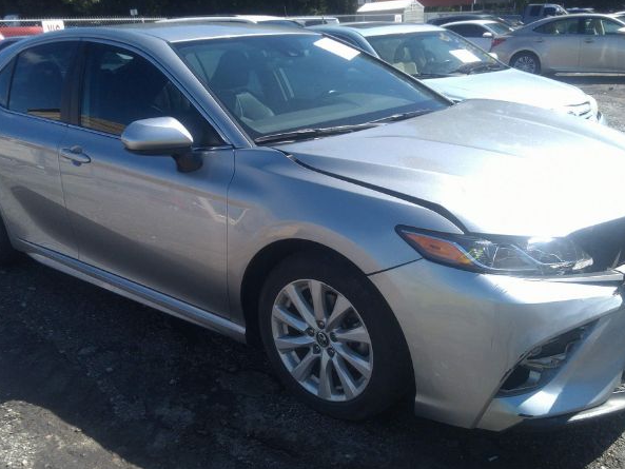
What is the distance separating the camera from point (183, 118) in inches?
156

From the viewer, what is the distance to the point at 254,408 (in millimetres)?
3702

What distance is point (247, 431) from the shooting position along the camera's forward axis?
3509mm

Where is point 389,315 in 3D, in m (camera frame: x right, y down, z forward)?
(0.31, 0.33, 3.15)

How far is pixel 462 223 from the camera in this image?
301 cm

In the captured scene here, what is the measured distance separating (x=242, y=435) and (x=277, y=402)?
1.06 ft

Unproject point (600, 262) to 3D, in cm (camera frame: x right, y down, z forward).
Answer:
(117, 12, 315)

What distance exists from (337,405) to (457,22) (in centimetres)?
2092

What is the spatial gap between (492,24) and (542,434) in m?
22.0

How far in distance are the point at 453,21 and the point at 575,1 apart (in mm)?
27405

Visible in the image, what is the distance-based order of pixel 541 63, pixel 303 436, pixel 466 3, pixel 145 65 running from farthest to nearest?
pixel 466 3 > pixel 541 63 > pixel 145 65 > pixel 303 436

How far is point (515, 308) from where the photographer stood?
9.30 ft

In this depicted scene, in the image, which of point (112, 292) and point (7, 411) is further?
point (112, 292)

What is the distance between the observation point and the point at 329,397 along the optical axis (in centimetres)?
349

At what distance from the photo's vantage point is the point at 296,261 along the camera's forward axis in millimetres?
3427

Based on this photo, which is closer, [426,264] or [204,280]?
[426,264]

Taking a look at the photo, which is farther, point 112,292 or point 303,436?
point 112,292

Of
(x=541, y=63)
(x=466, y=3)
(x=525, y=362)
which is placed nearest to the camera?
(x=525, y=362)

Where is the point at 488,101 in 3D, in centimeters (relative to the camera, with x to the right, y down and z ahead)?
(111, -83, 488)

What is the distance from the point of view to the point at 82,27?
192 inches

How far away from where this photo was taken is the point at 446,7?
54.1 metres

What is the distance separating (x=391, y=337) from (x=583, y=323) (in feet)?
2.44

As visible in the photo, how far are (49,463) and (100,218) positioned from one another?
151cm
